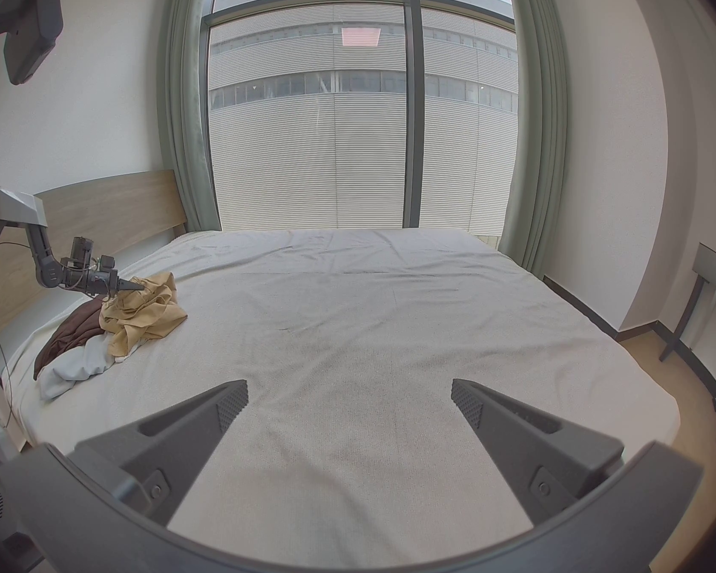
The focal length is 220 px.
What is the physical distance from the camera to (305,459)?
0.258 metres

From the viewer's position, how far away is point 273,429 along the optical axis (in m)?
0.296

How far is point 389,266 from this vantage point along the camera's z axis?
32.75 inches

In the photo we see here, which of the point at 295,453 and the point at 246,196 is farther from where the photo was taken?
the point at 246,196

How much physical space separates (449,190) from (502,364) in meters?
1.251

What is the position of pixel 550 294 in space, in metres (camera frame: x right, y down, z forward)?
(0.686, 0.037, 0.638)

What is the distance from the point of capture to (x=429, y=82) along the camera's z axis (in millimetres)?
998

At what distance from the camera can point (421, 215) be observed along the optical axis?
4.573 ft

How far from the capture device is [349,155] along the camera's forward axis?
1.306 meters

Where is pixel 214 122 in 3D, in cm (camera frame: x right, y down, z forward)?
(-100.0, -113.6, 111.7)

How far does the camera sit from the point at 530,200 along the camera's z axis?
3.882ft

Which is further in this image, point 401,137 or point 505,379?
point 401,137

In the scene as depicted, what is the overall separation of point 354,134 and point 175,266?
50.65 inches

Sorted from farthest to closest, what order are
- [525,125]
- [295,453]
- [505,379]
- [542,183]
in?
[542,183]
[525,125]
[505,379]
[295,453]

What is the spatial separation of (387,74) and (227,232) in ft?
4.885

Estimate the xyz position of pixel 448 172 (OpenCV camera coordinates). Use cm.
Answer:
(59.0, -72.3, 126.0)

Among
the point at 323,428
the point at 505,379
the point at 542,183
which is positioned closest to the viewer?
the point at 323,428

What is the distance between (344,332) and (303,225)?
1.198m

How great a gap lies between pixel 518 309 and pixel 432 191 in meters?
1.014

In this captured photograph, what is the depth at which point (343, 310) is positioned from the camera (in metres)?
0.577

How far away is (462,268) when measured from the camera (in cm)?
81.5

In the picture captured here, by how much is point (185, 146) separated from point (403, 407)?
1729mm

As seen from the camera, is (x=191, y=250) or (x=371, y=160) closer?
(x=191, y=250)
